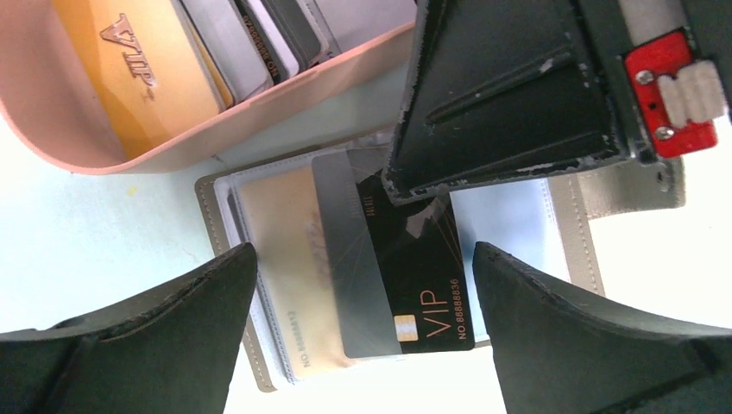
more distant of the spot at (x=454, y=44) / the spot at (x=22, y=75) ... the spot at (x=22, y=75)
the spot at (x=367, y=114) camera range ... 16.5cm
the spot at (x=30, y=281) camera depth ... 18.1cm
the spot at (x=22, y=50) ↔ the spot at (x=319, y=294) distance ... 14.8cm
